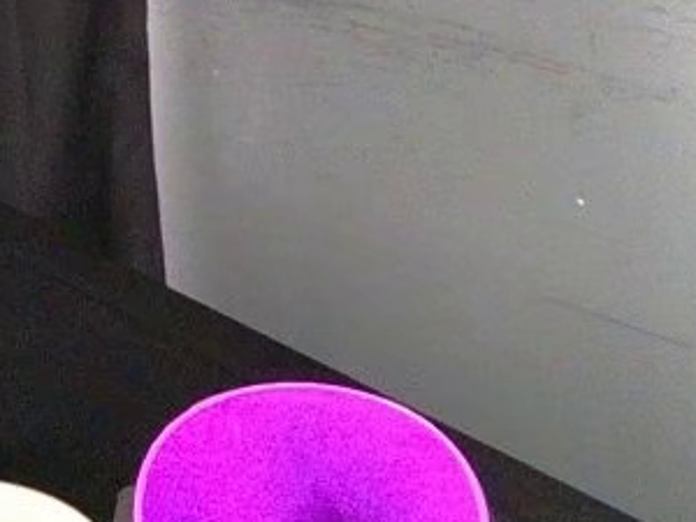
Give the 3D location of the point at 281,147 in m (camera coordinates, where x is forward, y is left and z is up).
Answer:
(0.913, 0.067, 0.115)

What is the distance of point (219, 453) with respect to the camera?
0.517ft

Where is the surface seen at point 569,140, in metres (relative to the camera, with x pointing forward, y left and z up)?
(0.735, -0.172, 0.096)

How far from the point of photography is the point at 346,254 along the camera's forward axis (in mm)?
904

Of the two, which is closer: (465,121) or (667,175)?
(667,175)

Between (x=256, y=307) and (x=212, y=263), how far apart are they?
7.6 centimetres

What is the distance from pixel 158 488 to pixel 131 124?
2.562ft

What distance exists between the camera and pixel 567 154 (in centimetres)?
74.0

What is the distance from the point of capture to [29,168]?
939mm

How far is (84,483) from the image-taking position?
443 millimetres

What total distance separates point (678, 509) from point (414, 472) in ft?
2.249

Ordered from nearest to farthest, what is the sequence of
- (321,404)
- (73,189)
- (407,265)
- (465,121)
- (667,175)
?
(321,404) < (667,175) < (465,121) < (407,265) < (73,189)

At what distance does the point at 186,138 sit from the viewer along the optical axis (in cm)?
99.3

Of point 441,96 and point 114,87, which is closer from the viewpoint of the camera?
point 441,96

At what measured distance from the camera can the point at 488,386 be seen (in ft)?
2.788

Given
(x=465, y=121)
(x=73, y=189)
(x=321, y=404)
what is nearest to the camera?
(x=321, y=404)

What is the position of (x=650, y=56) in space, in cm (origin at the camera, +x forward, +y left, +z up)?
(68.0, -21.8, 14.9)

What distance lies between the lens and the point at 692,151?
684 mm

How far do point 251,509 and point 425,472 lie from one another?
0.032 metres

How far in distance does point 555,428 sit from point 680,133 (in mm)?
279

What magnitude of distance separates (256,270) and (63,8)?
0.341 metres

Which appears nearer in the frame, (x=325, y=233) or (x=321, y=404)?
(x=321, y=404)

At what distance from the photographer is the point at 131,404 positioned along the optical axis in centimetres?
50.2
